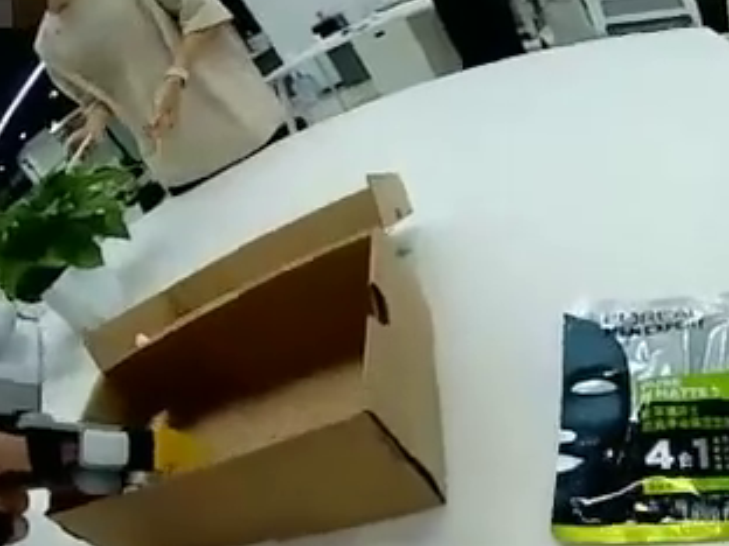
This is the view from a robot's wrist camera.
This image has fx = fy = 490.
Prompt: Camera-to-point 566,271 range?
Response: 34.2 cm

Prompt: Camera-to-point 335,227 range?
Response: 48.1 cm

Prompt: Find the distance between point 405,155 and the camera.
Response: 67.7 cm

Prompt: Which has the lower depth value, point 725,255 or point 10,257?
Response: Point 725,255

Prompt: At what distance from the camera does point 473,185 appear?
Response: 51.2 cm

Prompt: how far between point 445,355 and point 725,255
Response: 21.8 cm

Prompt: Straight-line distance, point 566,271 to point 335,227?
Response: 22.7 cm

Prompt: Check whether the distance from the camera to point 445,355 is below 70 cm.
Response: Yes

